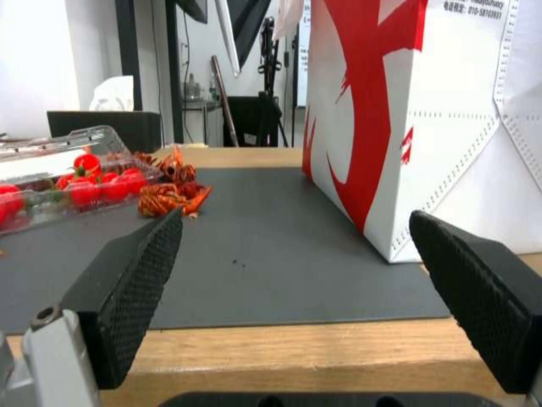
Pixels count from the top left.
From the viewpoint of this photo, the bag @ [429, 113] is 0.212 metres away.
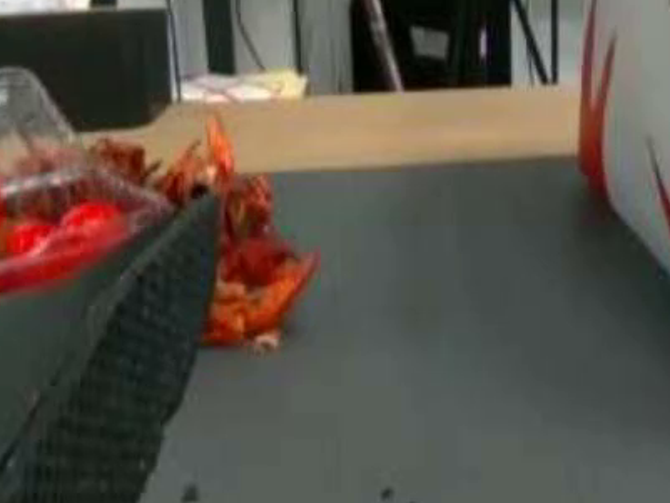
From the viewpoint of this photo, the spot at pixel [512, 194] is 0.488 metres away.
